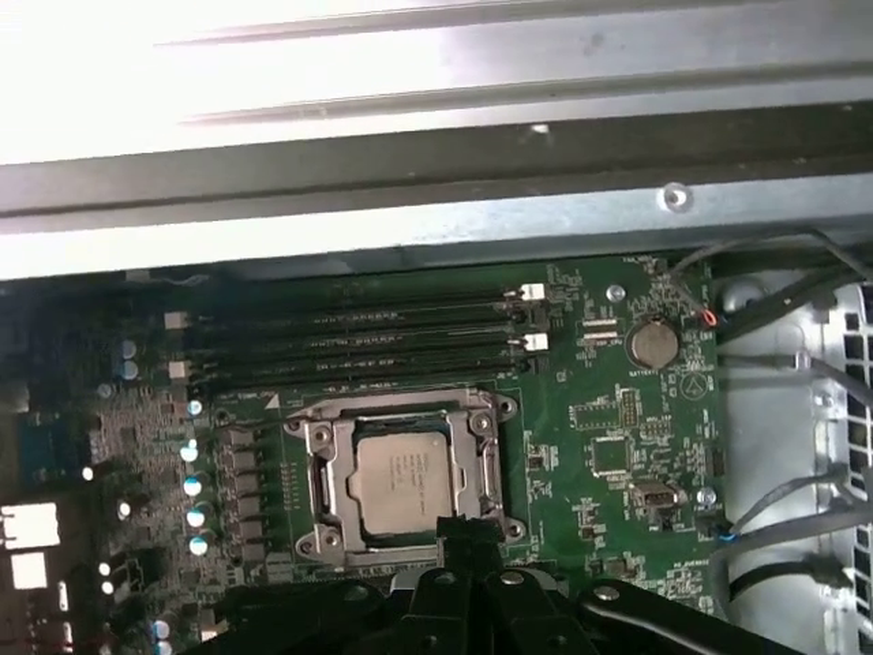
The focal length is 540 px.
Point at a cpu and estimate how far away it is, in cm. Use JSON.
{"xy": [403, 472], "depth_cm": 23.6}
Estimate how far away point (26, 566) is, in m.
0.215
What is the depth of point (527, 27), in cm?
26.1
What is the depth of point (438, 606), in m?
0.101
